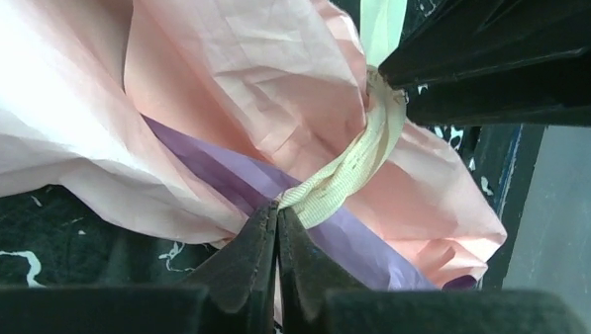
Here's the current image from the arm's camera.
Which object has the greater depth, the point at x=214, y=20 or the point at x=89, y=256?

point at x=89, y=256

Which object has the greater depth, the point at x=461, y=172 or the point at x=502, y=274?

point at x=502, y=274

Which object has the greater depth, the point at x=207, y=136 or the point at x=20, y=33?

point at x=207, y=136

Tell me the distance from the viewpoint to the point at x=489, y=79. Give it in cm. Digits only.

16.2

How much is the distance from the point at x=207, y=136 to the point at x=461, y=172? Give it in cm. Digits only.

13.3

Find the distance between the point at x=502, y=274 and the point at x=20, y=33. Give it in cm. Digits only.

45.4

